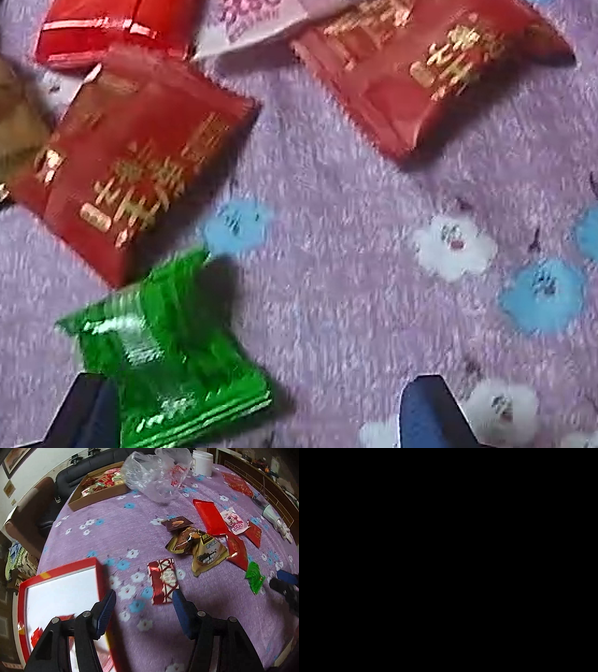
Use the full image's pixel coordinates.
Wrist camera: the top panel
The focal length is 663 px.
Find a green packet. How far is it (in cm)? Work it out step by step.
Position in the image: (169, 364)
Edge pixels: (125, 287), (202, 440)
Size in pixels = √((202 - 125)² + (440 - 287)²) = 171 px
Real size ≈ 4.1 cm
Depth = focal length · real size / size in pixels = 663 · 4.1 / 171 = 15.9 cm
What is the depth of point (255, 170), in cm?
19.0
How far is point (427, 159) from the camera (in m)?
0.179
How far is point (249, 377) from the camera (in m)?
0.152
